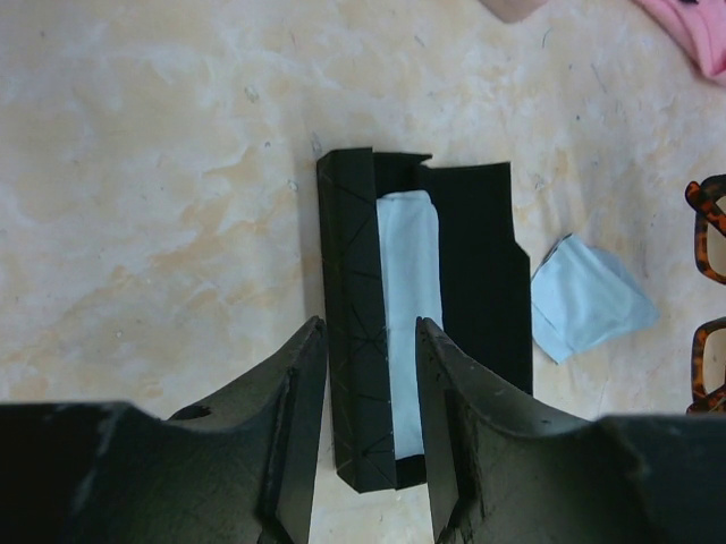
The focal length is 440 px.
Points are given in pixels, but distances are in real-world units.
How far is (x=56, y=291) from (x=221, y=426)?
155 millimetres

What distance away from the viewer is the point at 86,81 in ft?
0.593

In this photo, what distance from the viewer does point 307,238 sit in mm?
222

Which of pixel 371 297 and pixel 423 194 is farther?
pixel 423 194

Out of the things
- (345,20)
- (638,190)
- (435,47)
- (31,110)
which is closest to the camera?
(31,110)

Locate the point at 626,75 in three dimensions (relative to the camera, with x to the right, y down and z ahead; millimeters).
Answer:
(195, -150, 332)

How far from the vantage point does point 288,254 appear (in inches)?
8.56

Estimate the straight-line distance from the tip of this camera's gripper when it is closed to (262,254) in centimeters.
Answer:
8.6

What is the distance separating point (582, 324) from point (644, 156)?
149mm

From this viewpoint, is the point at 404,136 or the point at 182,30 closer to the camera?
the point at 182,30

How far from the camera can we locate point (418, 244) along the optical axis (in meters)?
0.238

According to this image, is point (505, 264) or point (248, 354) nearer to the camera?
point (248, 354)

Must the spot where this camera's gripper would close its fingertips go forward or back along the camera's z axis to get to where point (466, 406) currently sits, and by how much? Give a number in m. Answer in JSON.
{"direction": "back", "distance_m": 0.071}

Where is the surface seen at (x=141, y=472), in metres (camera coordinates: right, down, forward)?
(-0.020, 0.018, 0.039)

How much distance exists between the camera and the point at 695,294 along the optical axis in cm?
36.8

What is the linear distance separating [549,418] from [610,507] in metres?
0.035

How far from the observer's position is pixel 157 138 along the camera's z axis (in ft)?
0.631

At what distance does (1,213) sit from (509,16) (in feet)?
0.937

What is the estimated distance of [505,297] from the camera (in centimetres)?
24.2

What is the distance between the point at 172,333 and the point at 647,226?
1.121 ft

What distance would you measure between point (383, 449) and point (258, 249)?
0.364 feet

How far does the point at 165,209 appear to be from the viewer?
19.4cm

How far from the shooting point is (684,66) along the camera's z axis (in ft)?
1.193

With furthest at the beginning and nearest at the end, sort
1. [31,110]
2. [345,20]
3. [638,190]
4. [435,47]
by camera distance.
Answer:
[638,190], [435,47], [345,20], [31,110]

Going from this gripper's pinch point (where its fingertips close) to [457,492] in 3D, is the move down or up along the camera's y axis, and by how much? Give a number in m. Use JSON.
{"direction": "down", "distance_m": 0.019}

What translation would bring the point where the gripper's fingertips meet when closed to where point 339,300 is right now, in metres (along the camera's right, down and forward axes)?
(-0.014, -0.006, 0.058)

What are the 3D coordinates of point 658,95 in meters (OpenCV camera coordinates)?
(0.230, -0.141, 0.348)
